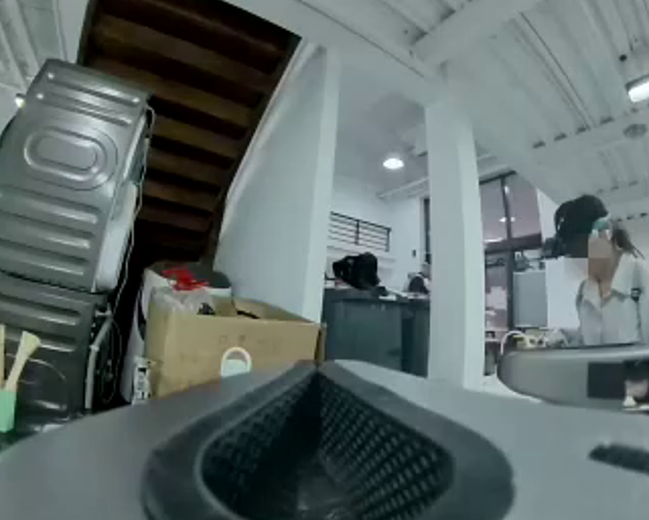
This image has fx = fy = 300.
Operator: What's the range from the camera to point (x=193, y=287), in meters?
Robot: 1.092 meters
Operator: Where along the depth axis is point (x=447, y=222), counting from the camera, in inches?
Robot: 69.2 inches
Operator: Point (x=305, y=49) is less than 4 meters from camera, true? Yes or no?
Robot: yes
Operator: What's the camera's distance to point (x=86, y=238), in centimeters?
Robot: 89.9 centimeters
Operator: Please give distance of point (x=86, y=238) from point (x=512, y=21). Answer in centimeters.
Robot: 253.4 centimeters
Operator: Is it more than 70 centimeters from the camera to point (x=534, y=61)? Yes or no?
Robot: yes
